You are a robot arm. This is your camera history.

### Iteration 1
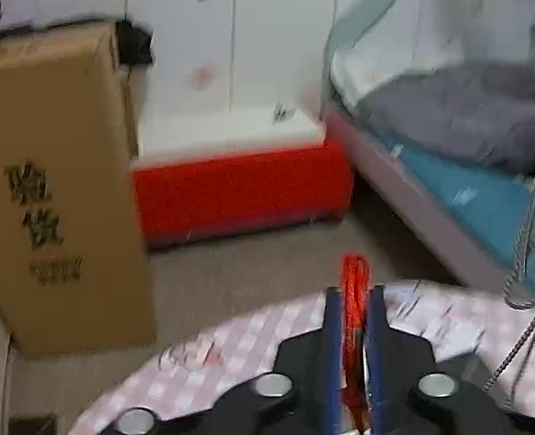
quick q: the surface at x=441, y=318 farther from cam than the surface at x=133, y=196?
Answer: No.

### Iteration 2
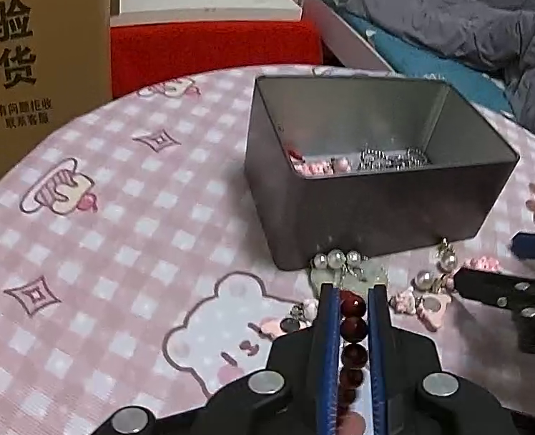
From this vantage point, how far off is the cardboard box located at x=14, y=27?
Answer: 0.80 m.
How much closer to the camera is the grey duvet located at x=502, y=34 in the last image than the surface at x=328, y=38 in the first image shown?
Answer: 0.55 m.

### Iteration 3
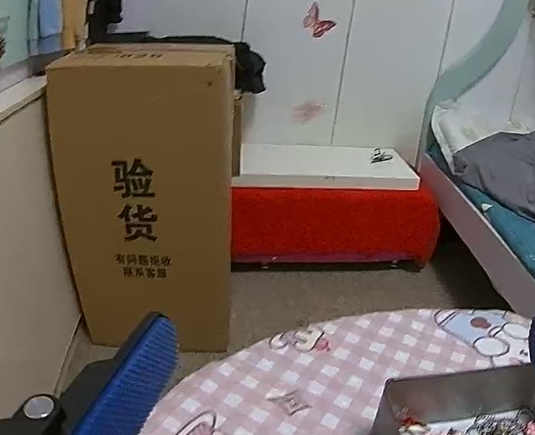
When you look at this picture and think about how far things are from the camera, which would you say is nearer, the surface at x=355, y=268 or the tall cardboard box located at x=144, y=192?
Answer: The tall cardboard box located at x=144, y=192.
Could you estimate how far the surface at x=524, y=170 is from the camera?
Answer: 1.28 m.
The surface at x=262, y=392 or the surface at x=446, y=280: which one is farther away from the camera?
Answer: The surface at x=446, y=280.
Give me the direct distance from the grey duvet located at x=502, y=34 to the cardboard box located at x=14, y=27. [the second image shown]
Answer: 1.27 m.

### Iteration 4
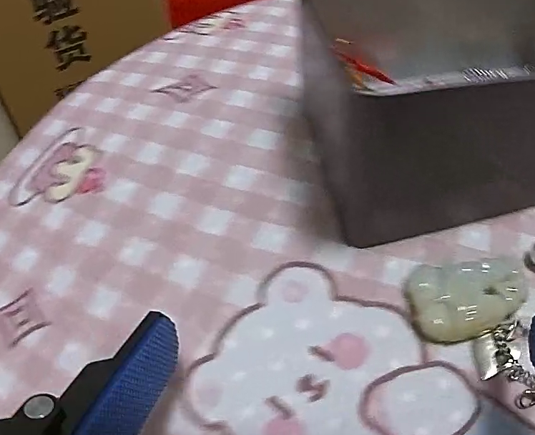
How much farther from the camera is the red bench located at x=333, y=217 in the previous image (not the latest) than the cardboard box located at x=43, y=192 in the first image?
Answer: 0.57 m.
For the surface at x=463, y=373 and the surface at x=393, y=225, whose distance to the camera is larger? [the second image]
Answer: The surface at x=393, y=225.

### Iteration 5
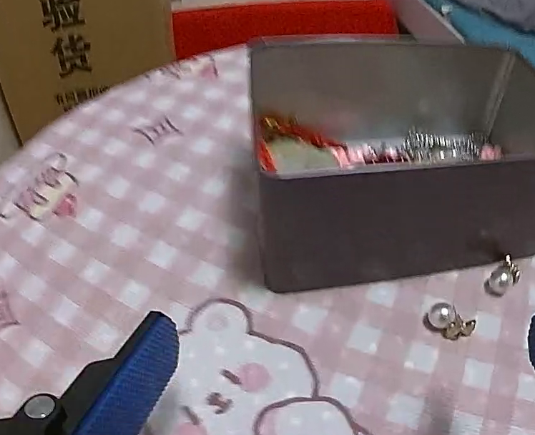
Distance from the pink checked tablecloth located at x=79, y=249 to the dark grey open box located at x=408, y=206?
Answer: 0.15 m.
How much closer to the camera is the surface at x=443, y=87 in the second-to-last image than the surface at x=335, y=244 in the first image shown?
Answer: 1.49 m.

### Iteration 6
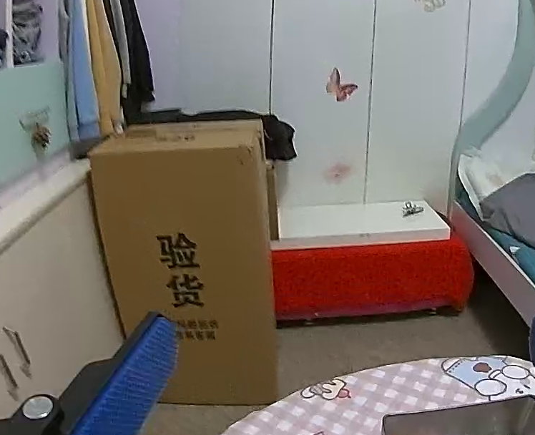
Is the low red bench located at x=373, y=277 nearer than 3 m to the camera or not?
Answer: Yes.
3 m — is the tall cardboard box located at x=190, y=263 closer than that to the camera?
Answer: Yes.
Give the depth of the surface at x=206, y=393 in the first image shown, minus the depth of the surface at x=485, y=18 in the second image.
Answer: -0.82 m.
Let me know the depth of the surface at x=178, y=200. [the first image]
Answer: 1.40 m.
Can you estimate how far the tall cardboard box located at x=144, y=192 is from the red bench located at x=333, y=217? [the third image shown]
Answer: 0.69 m.
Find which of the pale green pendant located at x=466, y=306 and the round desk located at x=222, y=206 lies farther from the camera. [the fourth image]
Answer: The round desk.
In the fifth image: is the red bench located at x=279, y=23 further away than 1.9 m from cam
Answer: No.
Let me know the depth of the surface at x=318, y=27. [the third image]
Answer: 1.51 m.
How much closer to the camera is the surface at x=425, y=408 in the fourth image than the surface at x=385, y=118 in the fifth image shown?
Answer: 0.11 m.
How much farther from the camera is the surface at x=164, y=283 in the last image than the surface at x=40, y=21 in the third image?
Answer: 0.24 m.
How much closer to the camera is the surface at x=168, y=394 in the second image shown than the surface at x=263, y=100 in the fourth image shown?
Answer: 0.03 m.
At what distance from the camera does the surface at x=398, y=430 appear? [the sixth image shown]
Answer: 0.34 m.
